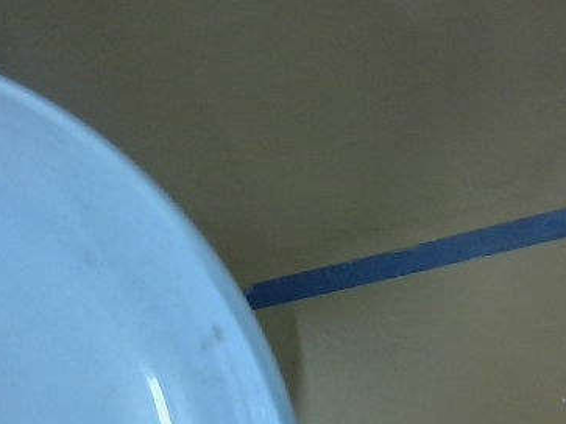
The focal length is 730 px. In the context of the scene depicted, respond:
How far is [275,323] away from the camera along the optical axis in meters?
0.26

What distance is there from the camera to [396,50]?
231 mm

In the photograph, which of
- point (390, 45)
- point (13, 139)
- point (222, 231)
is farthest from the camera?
point (222, 231)

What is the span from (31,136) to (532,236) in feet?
0.54

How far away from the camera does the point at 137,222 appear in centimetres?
15.4

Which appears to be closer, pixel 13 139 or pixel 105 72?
pixel 13 139

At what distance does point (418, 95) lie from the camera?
0.767ft

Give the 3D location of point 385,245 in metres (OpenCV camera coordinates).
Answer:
(0.035, 0.011, 0.248)

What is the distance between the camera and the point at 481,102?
233mm

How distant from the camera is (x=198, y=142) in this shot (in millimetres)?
244

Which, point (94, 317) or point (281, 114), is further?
point (281, 114)

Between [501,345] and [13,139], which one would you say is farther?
[501,345]

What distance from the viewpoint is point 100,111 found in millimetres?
244

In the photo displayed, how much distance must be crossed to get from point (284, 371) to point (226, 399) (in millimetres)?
107

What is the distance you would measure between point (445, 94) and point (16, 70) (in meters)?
0.14

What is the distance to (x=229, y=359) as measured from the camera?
0.16m

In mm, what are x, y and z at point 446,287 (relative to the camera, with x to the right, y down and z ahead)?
(56, 26, 250)

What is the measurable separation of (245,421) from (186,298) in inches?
1.22

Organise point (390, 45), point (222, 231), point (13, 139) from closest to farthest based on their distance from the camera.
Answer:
point (13, 139)
point (390, 45)
point (222, 231)

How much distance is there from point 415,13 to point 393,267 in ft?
0.27

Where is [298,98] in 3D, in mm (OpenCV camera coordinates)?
(5, -36, 237)

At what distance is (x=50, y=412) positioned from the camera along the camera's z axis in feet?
0.57

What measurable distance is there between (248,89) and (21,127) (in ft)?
0.32
